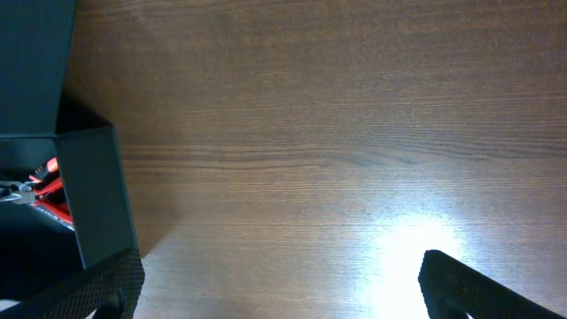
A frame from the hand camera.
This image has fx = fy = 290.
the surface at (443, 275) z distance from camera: 0.082 m
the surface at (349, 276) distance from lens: 0.359 m
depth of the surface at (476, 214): 0.326 m
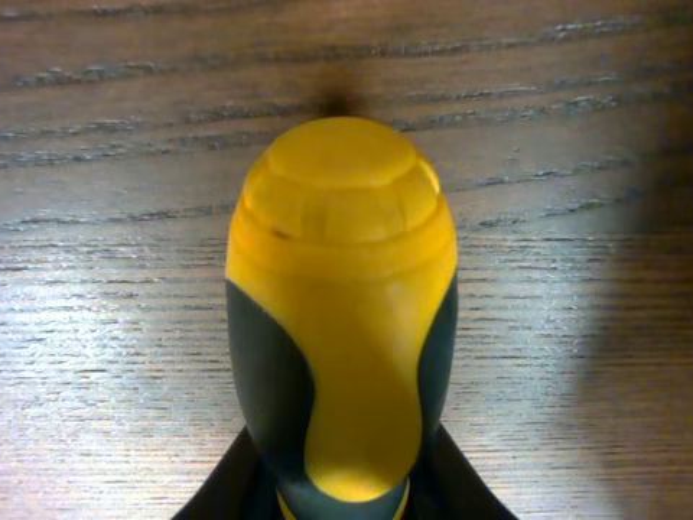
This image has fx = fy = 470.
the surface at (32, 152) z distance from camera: 0.066 m
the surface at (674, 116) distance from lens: 0.063 m
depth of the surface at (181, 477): 0.105 m
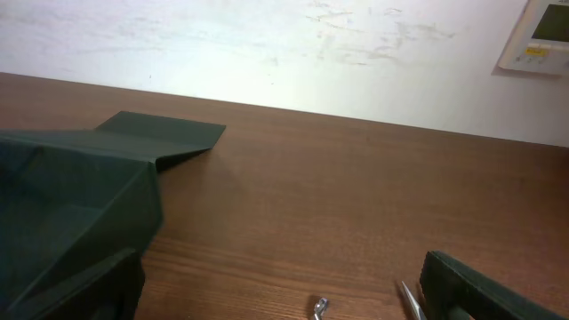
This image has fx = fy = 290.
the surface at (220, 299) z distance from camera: 0.258 m
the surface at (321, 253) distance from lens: 0.311 m
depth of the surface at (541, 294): 0.295 m
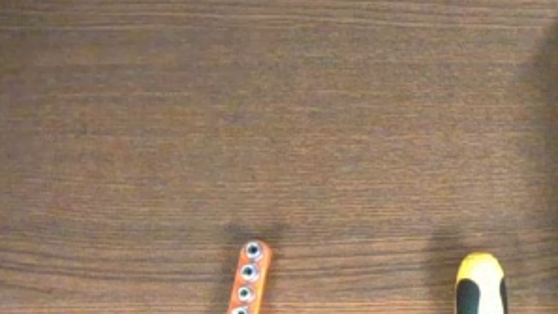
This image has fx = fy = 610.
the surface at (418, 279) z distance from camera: 0.357 m
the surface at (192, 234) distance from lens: 0.388 m
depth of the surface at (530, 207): 0.357 m
